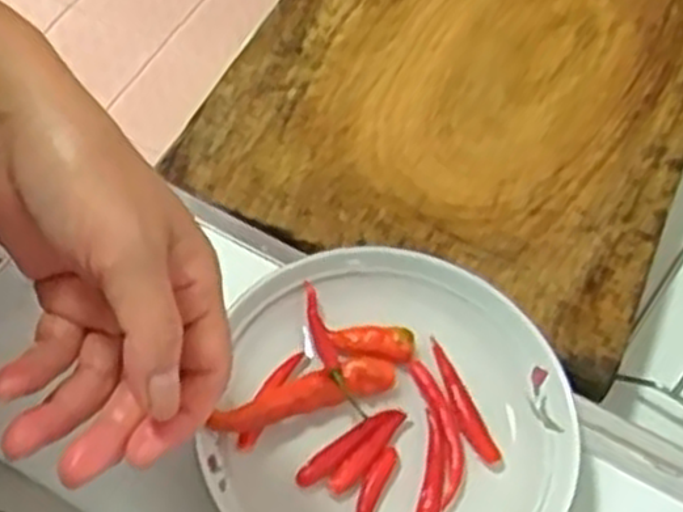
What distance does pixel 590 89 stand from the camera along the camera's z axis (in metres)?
0.698

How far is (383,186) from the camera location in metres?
0.638

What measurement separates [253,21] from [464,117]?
1.058 metres

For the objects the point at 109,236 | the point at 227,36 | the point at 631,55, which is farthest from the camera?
the point at 227,36

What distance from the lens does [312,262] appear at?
1.668 feet

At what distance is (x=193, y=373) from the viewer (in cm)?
34.5

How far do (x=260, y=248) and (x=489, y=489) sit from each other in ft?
0.578

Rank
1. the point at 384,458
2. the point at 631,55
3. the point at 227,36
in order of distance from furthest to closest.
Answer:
the point at 227,36, the point at 631,55, the point at 384,458

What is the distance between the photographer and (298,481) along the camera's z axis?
457mm

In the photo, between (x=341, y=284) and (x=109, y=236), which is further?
(x=341, y=284)

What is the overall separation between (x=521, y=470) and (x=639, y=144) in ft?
0.968

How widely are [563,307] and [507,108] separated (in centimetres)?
15.9

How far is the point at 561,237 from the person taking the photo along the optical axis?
634 millimetres

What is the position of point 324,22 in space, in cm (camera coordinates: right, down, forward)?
(-1.2, -17.3, 71.0)

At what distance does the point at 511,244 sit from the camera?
2.059 feet

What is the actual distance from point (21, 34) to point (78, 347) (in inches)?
4.61

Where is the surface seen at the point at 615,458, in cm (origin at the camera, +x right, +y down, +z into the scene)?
(13.5, 10.0, 49.9)

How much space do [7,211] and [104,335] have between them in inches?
2.33

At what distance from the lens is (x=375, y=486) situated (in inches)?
18.09

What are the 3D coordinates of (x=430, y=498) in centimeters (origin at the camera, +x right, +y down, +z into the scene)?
(4.0, 11.1, 45.8)

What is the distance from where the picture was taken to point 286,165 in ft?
2.081

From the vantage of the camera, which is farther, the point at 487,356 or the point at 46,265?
the point at 487,356

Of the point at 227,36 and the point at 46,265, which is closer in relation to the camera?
the point at 46,265
